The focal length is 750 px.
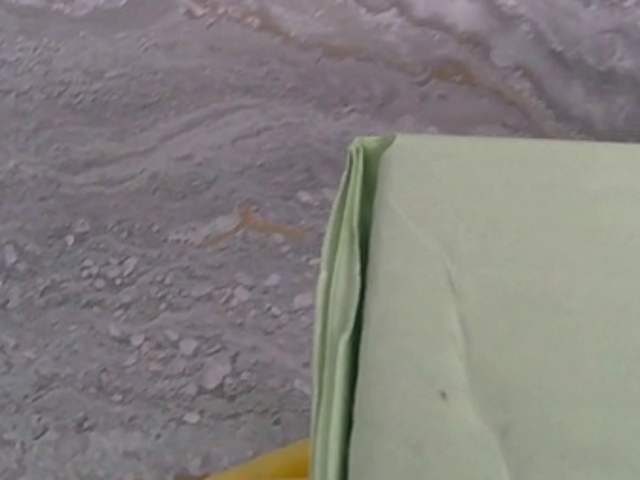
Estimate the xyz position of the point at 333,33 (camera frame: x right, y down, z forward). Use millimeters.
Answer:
(3, -50, 176)

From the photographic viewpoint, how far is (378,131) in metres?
0.17

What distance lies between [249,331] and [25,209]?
0.165 ft

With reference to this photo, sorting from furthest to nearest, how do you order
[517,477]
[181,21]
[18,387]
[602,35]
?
1. [602,35]
2. [181,21]
3. [18,387]
4. [517,477]

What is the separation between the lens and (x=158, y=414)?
143 mm

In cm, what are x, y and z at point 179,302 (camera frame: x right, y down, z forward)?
(-2.7, 1.2, 15.0)

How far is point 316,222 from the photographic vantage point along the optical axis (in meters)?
0.16

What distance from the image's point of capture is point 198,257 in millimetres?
153

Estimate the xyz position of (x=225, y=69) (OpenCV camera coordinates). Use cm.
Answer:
(-2.1, -3.9, 16.8)

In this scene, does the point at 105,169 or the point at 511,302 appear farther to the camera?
the point at 105,169

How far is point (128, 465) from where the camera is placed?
0.456ft

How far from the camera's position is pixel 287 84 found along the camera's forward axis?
0.557ft

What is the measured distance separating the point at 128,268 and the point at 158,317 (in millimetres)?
12

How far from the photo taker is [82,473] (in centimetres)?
13.7

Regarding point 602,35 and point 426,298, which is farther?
point 602,35

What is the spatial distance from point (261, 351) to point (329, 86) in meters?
0.06

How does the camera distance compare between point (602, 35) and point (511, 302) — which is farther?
point (602, 35)

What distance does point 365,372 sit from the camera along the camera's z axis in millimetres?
54

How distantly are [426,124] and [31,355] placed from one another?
9.7 cm

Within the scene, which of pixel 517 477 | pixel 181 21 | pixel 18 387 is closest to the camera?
pixel 517 477

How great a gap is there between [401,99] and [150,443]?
0.09 meters

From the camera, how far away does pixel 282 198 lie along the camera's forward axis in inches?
6.33

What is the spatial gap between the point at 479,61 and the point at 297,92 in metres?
0.05
